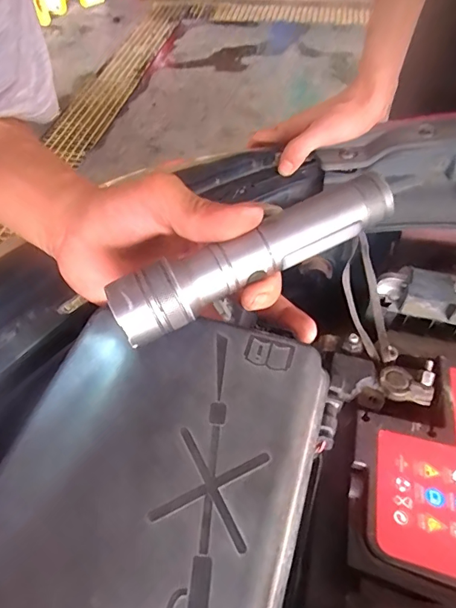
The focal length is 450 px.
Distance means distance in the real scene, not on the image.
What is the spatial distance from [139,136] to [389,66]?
1886mm

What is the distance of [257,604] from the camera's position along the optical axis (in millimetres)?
175

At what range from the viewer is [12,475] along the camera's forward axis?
0.214 metres

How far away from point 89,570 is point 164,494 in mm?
39

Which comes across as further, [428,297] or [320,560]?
[428,297]

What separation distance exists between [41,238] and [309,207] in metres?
0.177

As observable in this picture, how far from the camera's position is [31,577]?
0.182 metres

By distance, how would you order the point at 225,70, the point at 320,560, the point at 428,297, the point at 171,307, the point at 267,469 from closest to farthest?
1. the point at 267,469
2. the point at 171,307
3. the point at 320,560
4. the point at 428,297
5. the point at 225,70

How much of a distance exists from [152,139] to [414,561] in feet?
6.848

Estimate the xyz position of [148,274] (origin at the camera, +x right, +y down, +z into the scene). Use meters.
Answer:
(-0.039, -0.014, 0.223)

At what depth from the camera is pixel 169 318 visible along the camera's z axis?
224 millimetres

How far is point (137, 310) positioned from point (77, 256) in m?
0.076

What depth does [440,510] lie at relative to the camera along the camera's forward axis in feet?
0.806

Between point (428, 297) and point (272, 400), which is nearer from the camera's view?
point (272, 400)

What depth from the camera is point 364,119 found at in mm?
441

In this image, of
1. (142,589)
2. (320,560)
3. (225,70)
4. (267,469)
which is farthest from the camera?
(225,70)

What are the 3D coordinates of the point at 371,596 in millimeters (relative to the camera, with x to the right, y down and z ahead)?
(70, 142, 220)

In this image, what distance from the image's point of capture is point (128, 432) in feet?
0.698

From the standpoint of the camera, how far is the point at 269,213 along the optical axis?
9.08 inches

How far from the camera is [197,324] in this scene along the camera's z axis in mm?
244

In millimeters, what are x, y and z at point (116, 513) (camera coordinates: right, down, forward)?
(-47, 88, 190)

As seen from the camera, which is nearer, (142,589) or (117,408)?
(142,589)

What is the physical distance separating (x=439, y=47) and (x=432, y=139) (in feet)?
0.934
